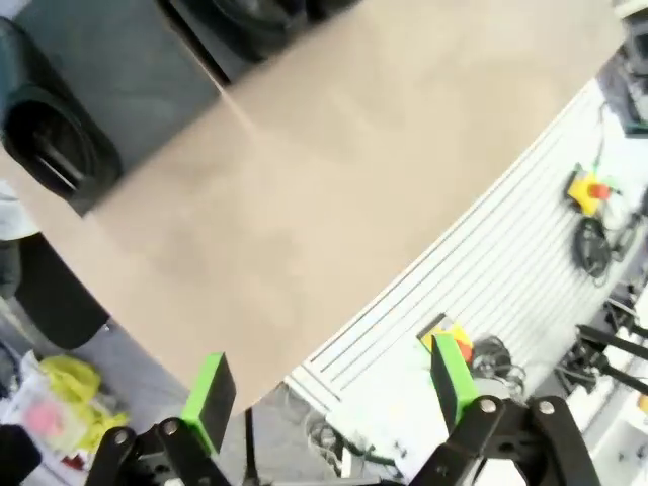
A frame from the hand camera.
Check whether the distance from the camera to the stand at (x=142, y=71) is below 60 centimetres. Yes or no?
yes
Can you estimate how far the stand at (x=142, y=71) is from the single shoe at (x=50, y=153)? Use a full sentence.
The vector from the single shoe at (x=50, y=153) to the stand at (x=142, y=71) has a length of 13.0 centimetres.
how much deeper in the frame is the point at (x=570, y=64) than the single shoe at (x=50, y=153)
Use a full sentence.
The point at (x=570, y=64) is farther from the camera than the single shoe at (x=50, y=153) by 24.5 centimetres.
Is it the case that the point at (x=292, y=254) is closer to the camera than the point at (x=108, y=62)? Yes or no?
no
depth of the point at (x=469, y=204)
Use a full sentence.
The point at (x=469, y=204) is at a depth of 53.3 centimetres.
what depth is the point at (x=63, y=294) at
Use a full sentence.
The camera sees the point at (x=63, y=294) at a depth of 85.2 centimetres.
Compute the depth of the point at (x=491, y=340) in camera coordinates. Use a full sentence.
The estimated depth of the point at (x=491, y=340) from the camera is 75.1 centimetres.
